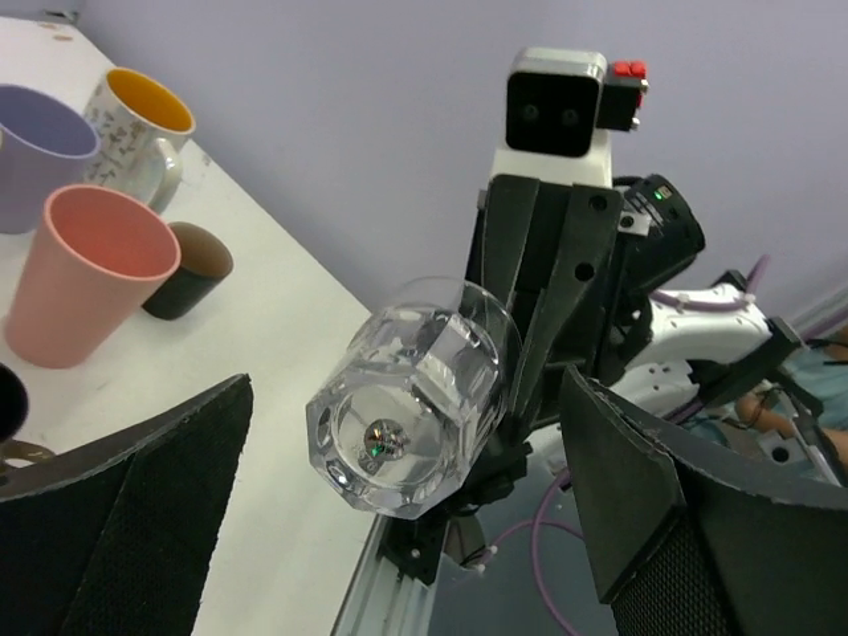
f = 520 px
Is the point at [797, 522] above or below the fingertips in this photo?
Below.
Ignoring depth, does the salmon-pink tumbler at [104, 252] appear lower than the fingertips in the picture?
No.
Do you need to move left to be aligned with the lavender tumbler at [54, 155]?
Yes.
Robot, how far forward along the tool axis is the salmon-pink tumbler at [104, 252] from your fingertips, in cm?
22.6cm.
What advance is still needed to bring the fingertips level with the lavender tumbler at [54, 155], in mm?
271mm.
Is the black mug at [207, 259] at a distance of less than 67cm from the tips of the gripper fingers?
Yes.
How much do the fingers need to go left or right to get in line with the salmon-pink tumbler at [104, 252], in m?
0.245m to the left.
